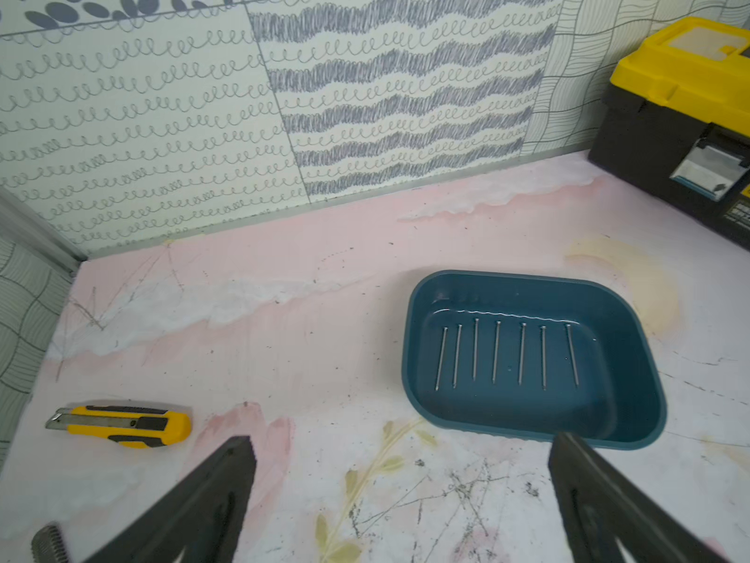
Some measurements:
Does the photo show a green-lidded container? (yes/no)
no
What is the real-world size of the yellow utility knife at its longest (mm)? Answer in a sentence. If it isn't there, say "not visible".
It measures roughly 160 mm.
